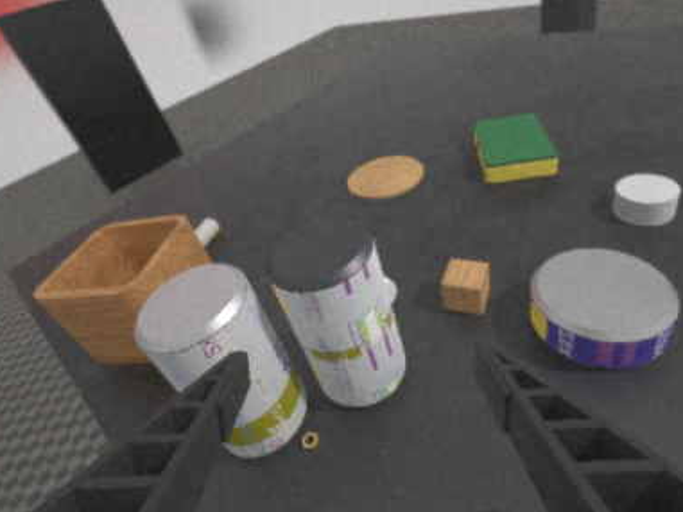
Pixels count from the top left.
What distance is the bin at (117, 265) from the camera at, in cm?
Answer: That's 43.1cm.
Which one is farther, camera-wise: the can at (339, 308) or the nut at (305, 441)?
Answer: I'd go with the nut.
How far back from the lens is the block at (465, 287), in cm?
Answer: Depth: 31.3cm.
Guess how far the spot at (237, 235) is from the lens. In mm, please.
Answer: Somewhere near 511mm.
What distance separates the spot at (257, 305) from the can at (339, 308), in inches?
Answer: 2.0in or so.
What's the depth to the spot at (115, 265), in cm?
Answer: Roughly 42.9cm from the viewpoint.
